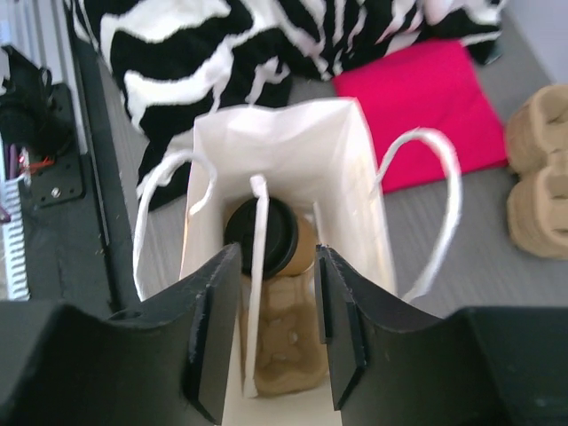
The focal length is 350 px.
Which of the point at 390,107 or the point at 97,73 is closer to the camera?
the point at 390,107

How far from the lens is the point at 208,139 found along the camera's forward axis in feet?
0.79

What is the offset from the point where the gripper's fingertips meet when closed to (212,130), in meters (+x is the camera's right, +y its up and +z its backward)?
(-0.047, 0.074, -0.088)

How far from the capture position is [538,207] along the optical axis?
40.0cm

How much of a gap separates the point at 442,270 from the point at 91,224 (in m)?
0.49

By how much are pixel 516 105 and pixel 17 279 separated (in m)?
0.78

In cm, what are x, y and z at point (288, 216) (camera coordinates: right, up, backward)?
(0.4, -0.4, -36.0)

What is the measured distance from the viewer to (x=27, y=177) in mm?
496

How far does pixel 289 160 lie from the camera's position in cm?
29.5

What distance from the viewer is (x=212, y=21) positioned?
41.4cm

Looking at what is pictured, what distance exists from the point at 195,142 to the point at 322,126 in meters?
0.09

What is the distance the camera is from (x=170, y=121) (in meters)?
0.44

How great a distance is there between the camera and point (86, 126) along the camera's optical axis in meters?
0.53

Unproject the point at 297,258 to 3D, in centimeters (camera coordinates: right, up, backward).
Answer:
(1.4, -5.2, -39.2)

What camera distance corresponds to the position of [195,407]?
7.9cm

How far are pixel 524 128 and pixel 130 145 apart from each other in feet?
1.80

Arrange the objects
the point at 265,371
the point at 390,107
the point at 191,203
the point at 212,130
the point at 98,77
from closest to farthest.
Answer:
the point at 191,203
the point at 212,130
the point at 265,371
the point at 390,107
the point at 98,77

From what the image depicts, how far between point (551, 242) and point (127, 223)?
1.759ft

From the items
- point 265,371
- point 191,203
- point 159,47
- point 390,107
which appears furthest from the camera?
point 390,107

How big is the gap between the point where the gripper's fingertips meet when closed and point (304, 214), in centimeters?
30.7

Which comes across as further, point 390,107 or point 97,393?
point 390,107

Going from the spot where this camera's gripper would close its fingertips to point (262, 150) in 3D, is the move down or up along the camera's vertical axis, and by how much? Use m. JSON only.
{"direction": "up", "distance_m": 0.067}

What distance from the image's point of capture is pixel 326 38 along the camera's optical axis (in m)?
0.47

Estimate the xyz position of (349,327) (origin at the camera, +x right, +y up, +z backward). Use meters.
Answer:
(0.014, -0.026, -0.077)

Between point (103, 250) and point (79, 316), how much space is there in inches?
19.29

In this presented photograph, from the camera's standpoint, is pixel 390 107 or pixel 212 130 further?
pixel 390 107

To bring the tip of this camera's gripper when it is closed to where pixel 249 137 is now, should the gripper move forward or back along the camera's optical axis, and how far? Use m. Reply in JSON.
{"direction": "forward", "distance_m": 0.106}
